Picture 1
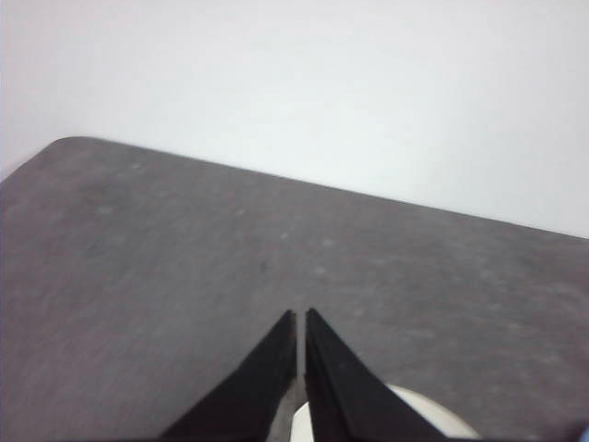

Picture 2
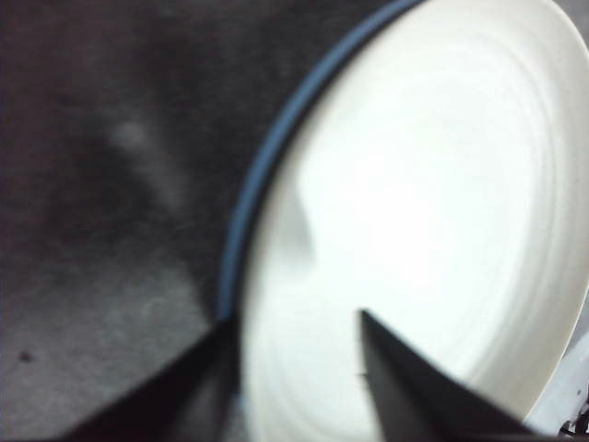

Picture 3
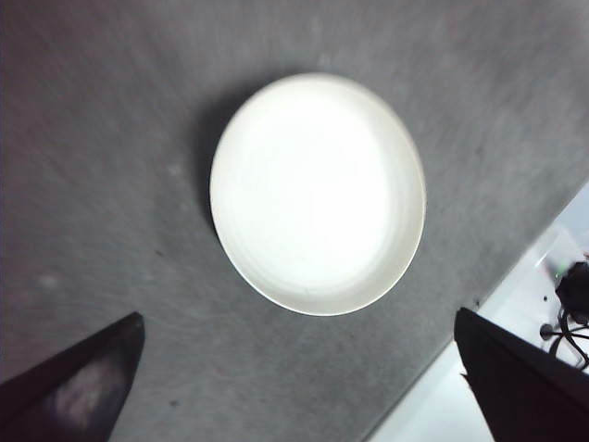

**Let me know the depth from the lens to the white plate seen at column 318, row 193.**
Around 387mm.

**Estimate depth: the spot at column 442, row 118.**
Around 448mm.

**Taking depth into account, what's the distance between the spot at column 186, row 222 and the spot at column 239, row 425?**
Around 180mm.

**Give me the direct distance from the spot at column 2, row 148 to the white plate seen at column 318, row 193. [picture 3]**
Around 249mm.

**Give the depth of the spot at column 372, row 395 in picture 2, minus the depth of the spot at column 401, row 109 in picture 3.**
-327mm.

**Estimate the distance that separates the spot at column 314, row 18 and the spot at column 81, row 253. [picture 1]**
Around 469mm.

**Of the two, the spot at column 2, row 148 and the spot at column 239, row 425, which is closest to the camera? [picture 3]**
The spot at column 2, row 148.

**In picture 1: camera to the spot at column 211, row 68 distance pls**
Around 672mm.

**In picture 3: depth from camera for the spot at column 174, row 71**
Around 356mm.

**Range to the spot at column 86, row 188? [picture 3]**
Around 332mm.

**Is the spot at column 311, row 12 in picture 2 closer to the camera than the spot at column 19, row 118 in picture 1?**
Yep.

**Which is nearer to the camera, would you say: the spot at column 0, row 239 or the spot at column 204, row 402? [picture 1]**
The spot at column 204, row 402.

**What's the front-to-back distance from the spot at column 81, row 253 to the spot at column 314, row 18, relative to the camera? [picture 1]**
Around 172mm.

